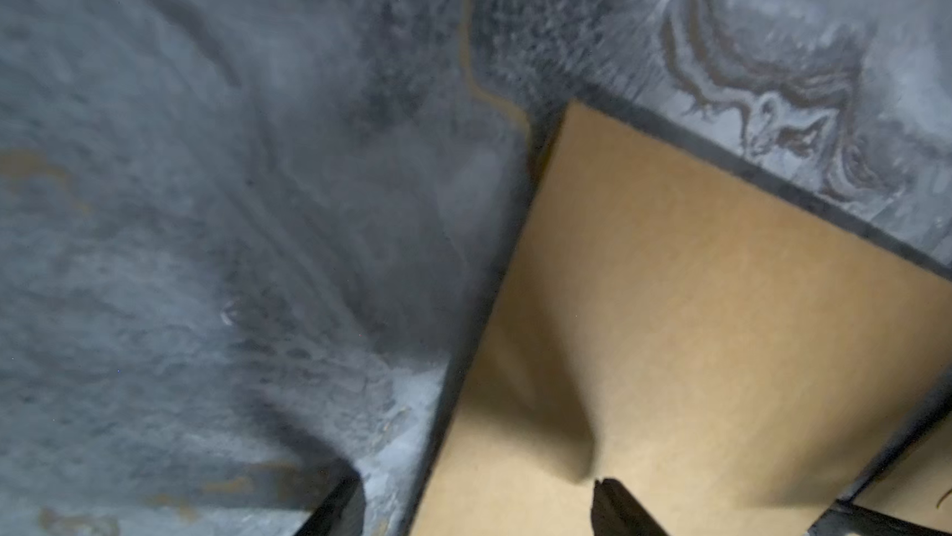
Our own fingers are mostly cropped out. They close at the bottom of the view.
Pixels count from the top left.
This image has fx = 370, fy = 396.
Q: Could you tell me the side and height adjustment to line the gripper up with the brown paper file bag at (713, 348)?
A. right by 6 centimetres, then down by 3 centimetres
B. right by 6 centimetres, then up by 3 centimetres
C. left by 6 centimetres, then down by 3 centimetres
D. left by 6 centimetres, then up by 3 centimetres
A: B.
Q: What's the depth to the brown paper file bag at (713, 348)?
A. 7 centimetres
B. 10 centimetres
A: B.
